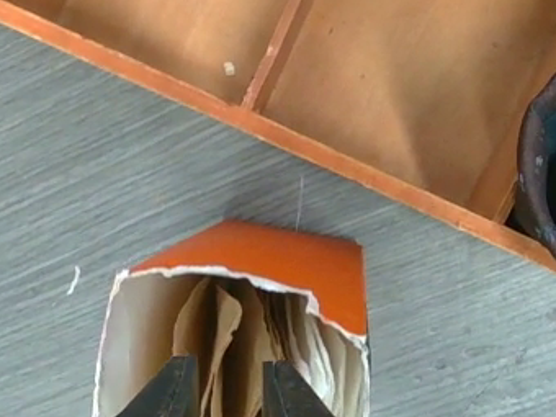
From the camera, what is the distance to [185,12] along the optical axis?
0.866 ft

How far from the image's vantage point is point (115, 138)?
0.272 meters

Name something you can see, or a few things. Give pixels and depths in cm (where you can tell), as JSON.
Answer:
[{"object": "coffee filter", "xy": [321, 363], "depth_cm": 15.3}, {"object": "torn-open orange box", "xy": [275, 257]}, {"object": "tray", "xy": [295, 12], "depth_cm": 22.0}]

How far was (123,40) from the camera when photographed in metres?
0.265

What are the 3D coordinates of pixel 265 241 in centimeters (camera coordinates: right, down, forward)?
(-0.4, 1.0, 21.7)

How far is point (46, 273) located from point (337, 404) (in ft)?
0.541

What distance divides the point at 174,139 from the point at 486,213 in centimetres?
11.6

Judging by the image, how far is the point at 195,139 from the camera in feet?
0.887

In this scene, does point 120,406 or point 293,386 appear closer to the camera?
point 293,386

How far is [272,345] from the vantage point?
0.539ft

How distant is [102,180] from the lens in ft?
0.896

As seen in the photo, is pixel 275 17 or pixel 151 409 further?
pixel 275 17

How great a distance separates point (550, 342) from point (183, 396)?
0.193 metres

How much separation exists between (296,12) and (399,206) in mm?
84

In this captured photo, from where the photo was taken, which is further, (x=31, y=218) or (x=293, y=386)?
(x=31, y=218)

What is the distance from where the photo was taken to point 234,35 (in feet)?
0.864

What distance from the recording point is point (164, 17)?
26.4 centimetres

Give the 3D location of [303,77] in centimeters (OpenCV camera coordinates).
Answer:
(0.9, -4.6, 26.3)
